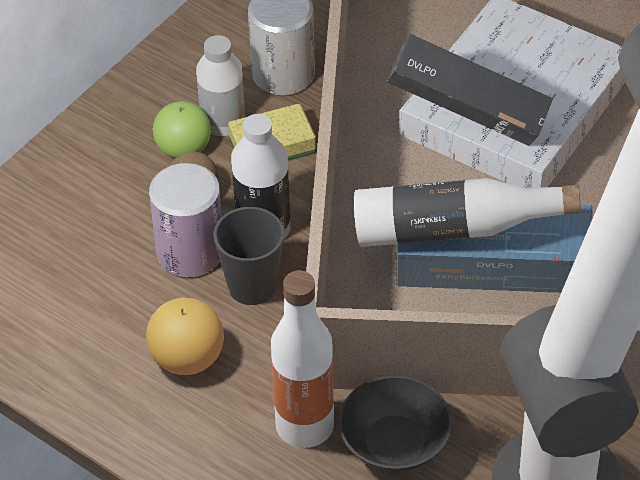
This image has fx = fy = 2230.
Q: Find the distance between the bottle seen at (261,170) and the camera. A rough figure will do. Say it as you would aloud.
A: eight feet
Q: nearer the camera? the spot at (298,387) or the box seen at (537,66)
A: the spot at (298,387)
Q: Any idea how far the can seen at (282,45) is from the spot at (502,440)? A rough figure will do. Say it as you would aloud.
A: two feet
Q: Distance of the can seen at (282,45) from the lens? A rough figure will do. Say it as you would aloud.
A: eight feet
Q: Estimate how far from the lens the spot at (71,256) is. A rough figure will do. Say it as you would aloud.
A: eight feet
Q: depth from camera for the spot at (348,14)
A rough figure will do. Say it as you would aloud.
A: nine feet
